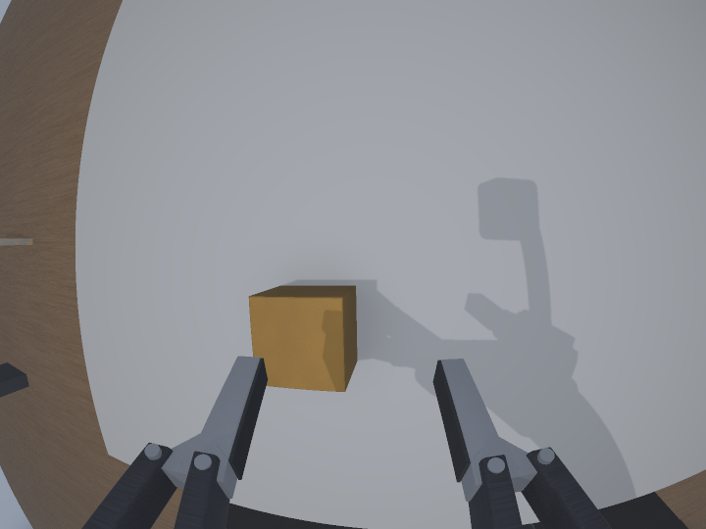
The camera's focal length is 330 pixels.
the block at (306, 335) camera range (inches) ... 6.6
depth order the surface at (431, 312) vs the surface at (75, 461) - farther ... surface at (75, 461)
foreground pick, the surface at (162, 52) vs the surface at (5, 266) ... surface at (162, 52)
